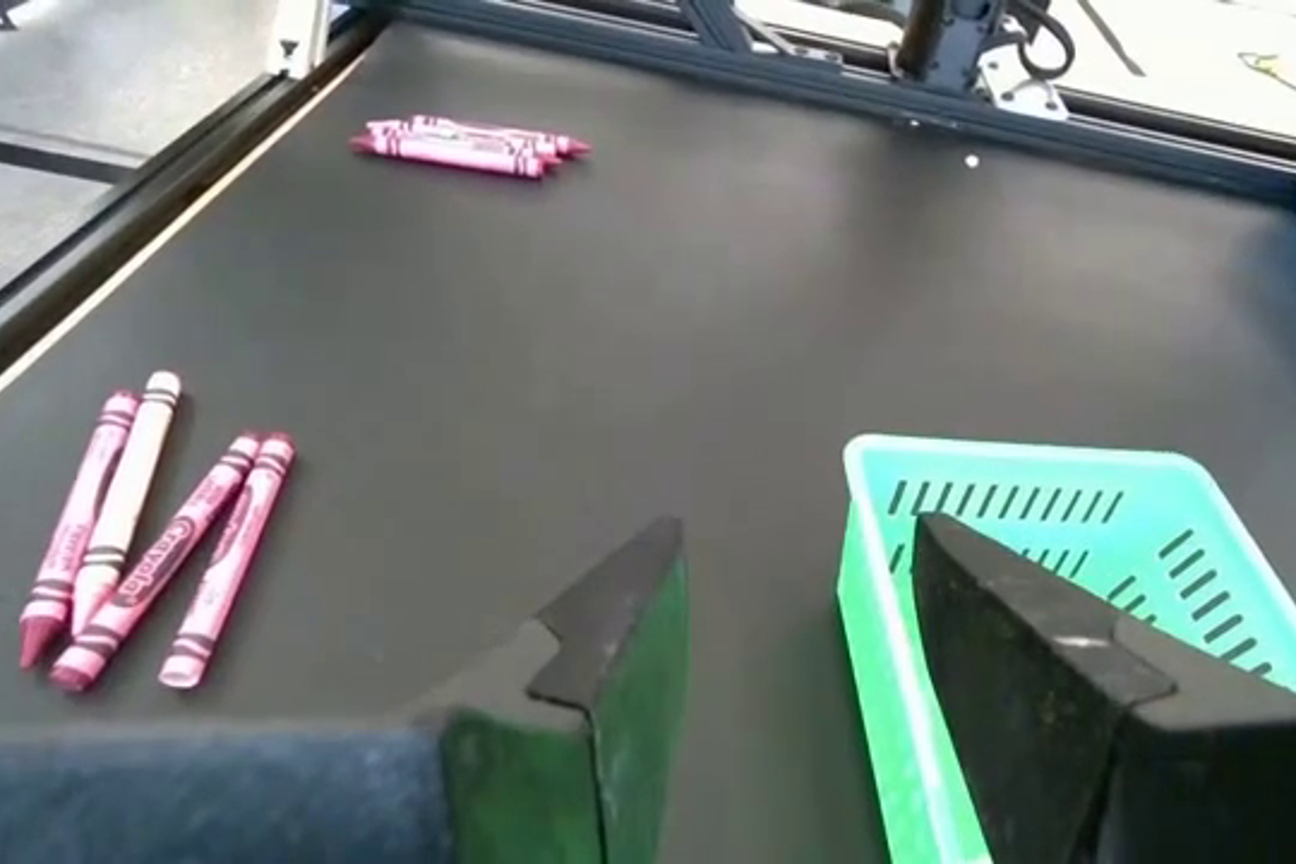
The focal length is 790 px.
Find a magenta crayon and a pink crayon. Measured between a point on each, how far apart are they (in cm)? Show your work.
Magenta crayon: at (75, 670), depth ≈ 18.4 cm
Pink crayon: at (198, 632), depth ≈ 19.5 cm
Gap across the image ≈ 2.2 cm
Depth gap = 19.5 - 18.4 = 1.1 cm
Total distance = √(gap across the image² + depth gap²) = √(2.2² + 1.1²) = 2.5 cm
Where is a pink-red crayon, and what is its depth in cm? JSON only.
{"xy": [450, 154], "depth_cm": 37.4}
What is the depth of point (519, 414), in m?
0.28
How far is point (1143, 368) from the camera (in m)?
0.36
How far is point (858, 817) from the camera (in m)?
0.20
